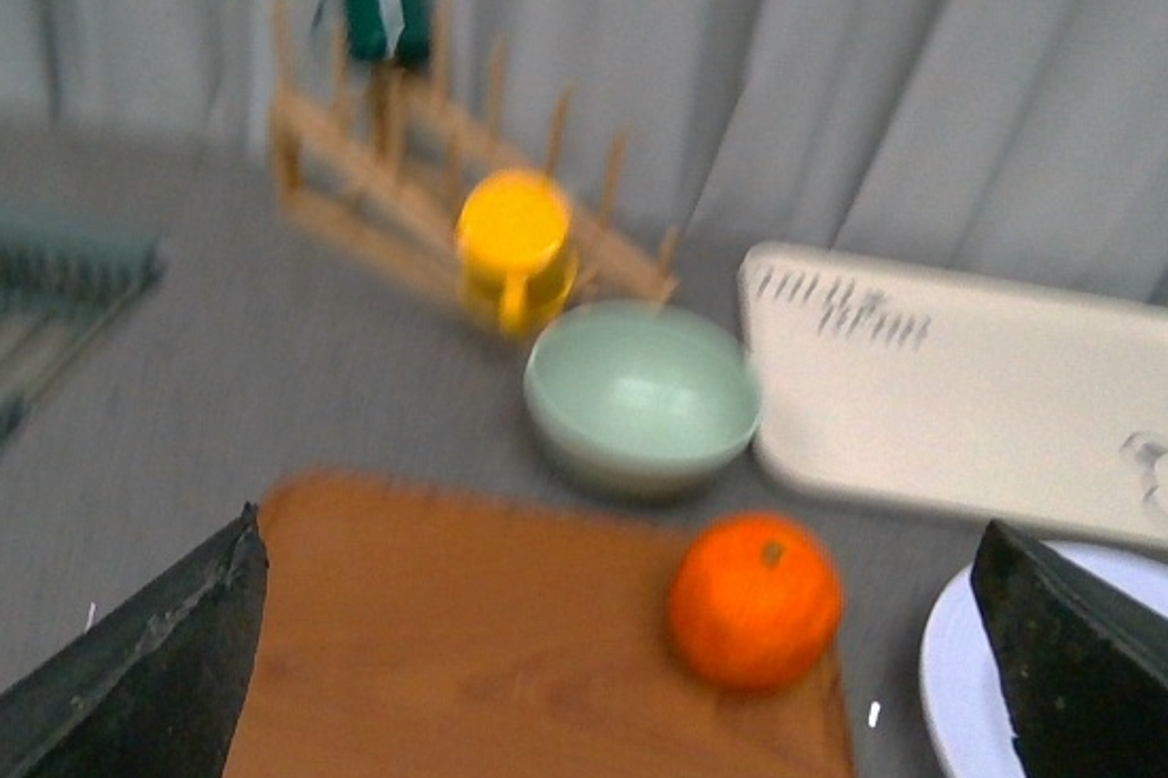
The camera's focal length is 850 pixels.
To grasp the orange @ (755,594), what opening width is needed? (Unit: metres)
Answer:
0.070 m
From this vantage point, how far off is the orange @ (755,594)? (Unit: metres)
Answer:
0.360 m
